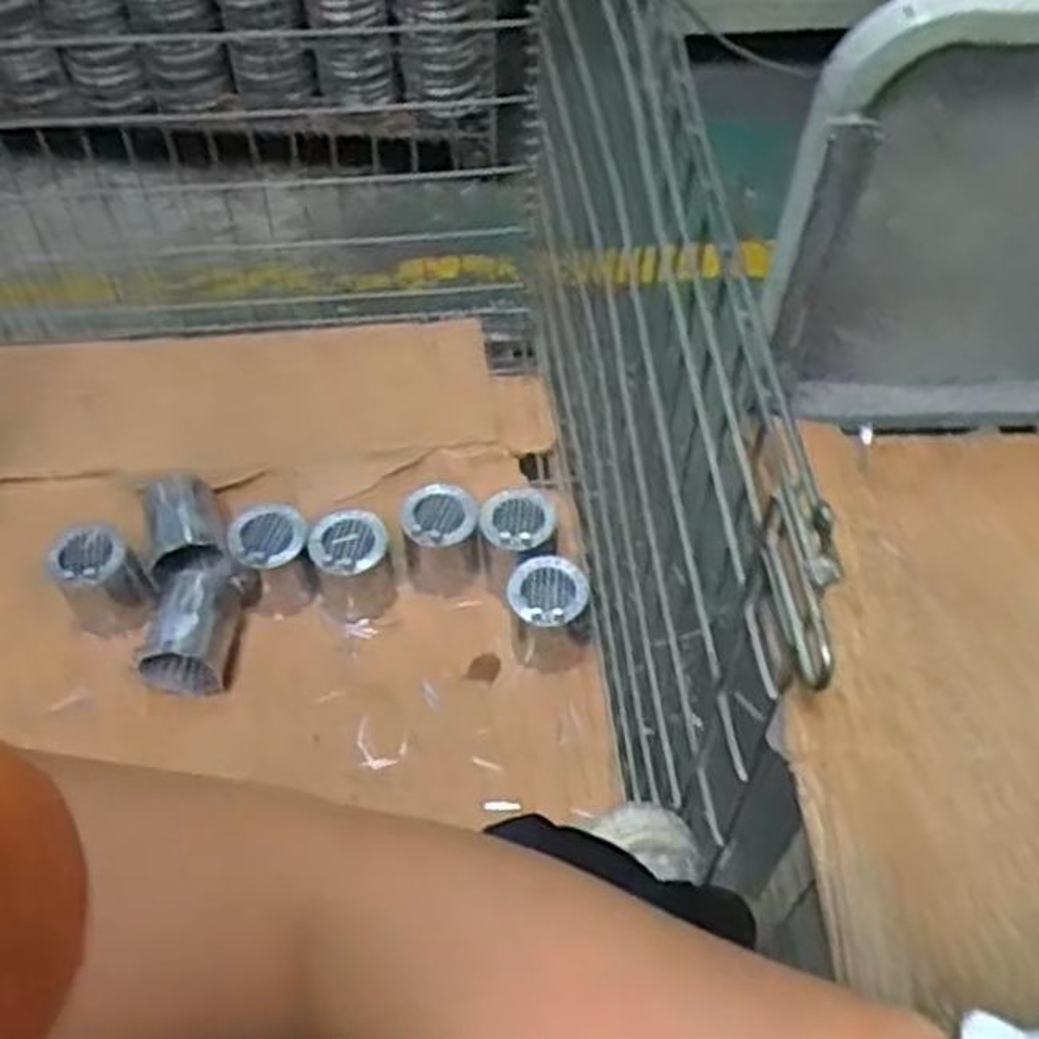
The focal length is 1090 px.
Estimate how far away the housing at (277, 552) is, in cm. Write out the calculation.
Opposite edges: (272, 503), (272, 614)
True size ~ 13.0 cm
Size in pixels = 614 - 503 = 111 px
Depth = focal length * true size / size in pixels = 1090 * 13.0 / 111 = 127.7 cm
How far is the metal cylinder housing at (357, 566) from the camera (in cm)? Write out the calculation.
Opposite edges: (351, 509), (351, 622)
True size ~ 13.1 cm
Size in pixels = 622 - 509 = 113 px
Depth = focal length * true size / size in pixels = 1090 * 13.1 / 113 = 126.4 cm
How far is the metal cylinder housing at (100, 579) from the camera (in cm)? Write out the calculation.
Opposite edges: (69, 528), (133, 629)
True size ~ 13.9 cm
Size in pixels = sqrt((133 - 69)**2 + (629 - 528)**2) = 120 px
Depth = focal length * true size / size in pixels = 1090 * 13.9 / 120 = 126.3 cm
